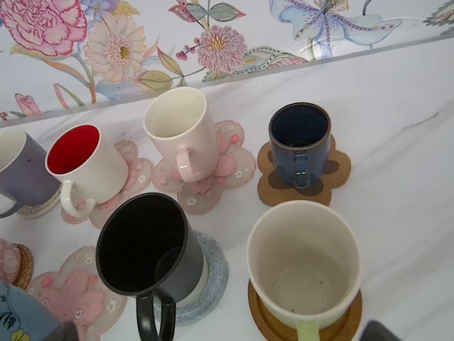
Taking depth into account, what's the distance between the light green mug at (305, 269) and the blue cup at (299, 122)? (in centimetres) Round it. It comes to 15 centimetres.
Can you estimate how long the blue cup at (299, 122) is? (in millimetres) Roughly 93 millimetres.
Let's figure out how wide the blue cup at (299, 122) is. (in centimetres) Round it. 6 centimetres or so.
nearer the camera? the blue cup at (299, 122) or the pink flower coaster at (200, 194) The blue cup is closer to the camera.
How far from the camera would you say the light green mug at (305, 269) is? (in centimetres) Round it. Estimated at 29 centimetres.
